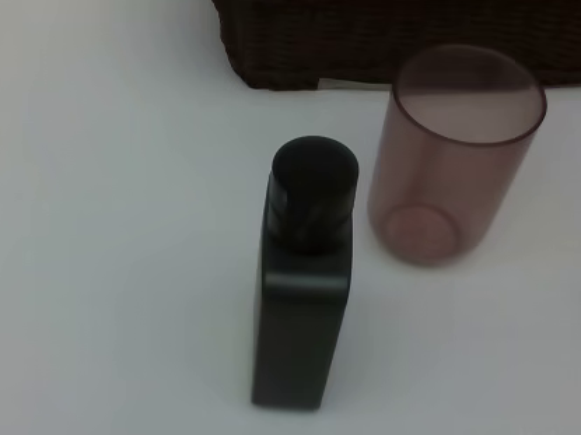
If the fingers spread to 3 centimeters, is the mauve cup too wide for them?
Answer:
yes
For the dark brown basket at column 315, row 6 to reach the dark pump bottle, which depth direction relative to the camera is needed: farther or closer?
Answer:
closer
Given that the mauve cup won't move, must the dark brown basket at column 315, row 6 go left or right to reach it?
Answer:
right
The mauve cup is the target. Which way does the dark pump bottle have to move in the image to reach it, right or left?
Answer:
right
